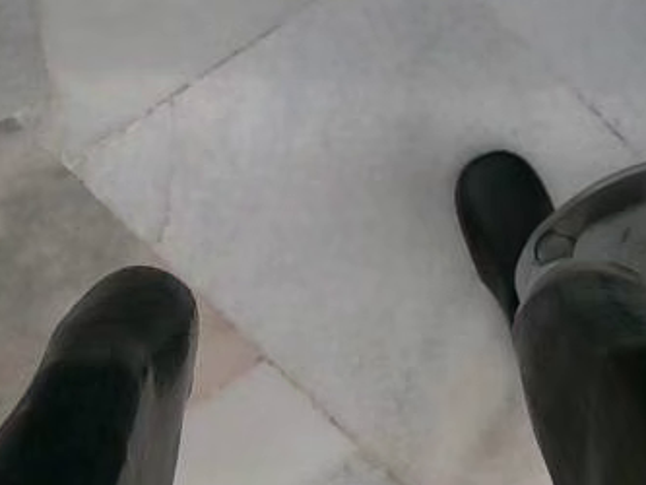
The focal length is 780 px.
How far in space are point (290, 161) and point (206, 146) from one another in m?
0.067

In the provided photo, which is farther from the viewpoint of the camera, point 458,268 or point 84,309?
point 458,268

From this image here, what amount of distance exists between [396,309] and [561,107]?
19.8 centimetres

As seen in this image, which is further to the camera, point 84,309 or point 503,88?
point 503,88

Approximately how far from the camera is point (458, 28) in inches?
23.35

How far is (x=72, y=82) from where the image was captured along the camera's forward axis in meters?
0.618

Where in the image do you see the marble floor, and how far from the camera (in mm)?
(317, 101), 608 mm

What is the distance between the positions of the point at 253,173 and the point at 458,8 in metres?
0.199

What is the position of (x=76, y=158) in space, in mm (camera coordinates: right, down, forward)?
(-198, -68, 627)

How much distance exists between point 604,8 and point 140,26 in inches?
13.71

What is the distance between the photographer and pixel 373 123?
0.607m

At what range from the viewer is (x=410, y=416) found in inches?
24.98

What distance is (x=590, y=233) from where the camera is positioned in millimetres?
251

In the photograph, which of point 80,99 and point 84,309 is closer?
point 84,309

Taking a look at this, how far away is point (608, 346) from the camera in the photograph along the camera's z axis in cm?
7.8

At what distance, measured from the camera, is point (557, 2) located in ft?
1.919

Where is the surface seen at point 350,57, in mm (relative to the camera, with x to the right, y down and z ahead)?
(21, -141, 602)

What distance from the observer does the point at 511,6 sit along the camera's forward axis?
1.929ft
